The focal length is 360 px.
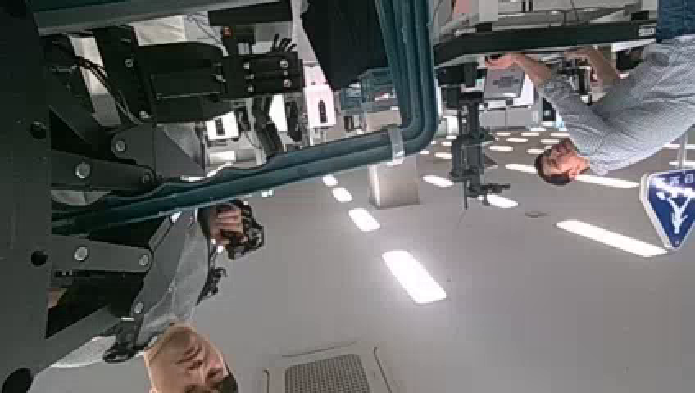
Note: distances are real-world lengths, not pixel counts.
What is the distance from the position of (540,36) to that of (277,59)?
1912mm

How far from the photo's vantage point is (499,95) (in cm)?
216.6

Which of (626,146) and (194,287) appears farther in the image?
(626,146)

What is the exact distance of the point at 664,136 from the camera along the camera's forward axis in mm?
1408

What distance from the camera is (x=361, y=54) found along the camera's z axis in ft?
8.048

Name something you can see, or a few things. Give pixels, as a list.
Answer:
- teal handle bar (295,161)

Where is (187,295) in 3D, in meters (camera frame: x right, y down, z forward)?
(-0.447, 0.263, 0.978)

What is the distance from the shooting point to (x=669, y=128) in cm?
138.0

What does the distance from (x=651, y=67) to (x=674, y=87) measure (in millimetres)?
108

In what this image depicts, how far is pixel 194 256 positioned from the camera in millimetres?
949

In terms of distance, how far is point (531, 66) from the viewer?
5.403 feet

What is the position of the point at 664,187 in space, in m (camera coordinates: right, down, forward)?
(1.890, -0.080, 2.118)

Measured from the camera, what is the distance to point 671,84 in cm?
131.8

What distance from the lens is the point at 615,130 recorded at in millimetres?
1456

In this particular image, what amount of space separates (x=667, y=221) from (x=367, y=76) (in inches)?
81.68

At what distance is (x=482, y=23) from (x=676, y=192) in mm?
1598
